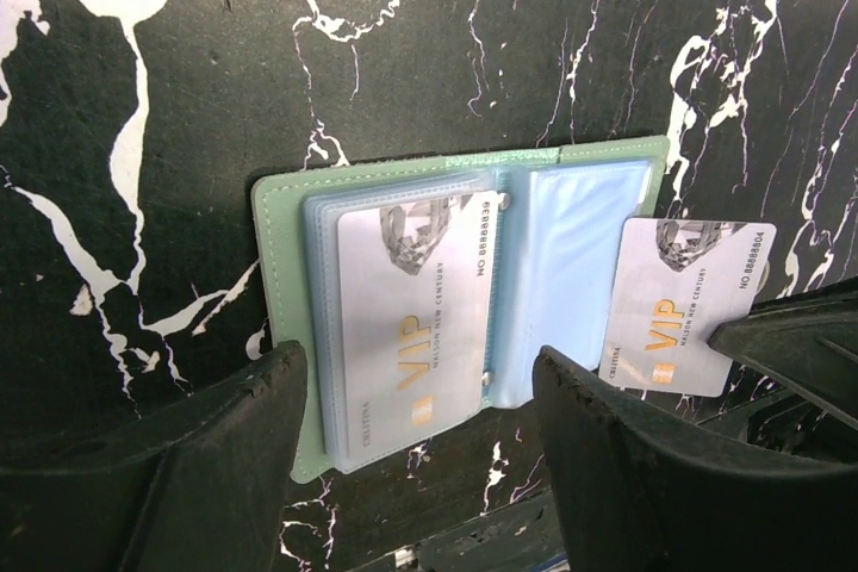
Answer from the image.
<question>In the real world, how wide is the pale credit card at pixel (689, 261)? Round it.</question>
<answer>5 centimeters</answer>
